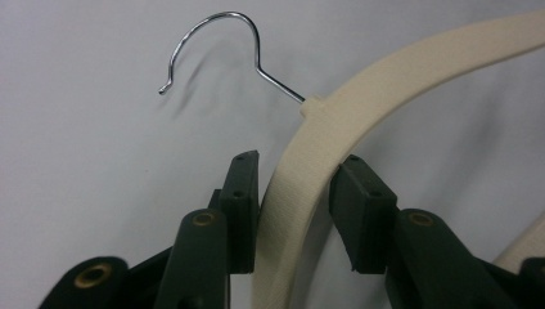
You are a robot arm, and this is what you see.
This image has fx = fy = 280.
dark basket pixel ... not in frame
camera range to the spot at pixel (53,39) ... 18.1 centimetres
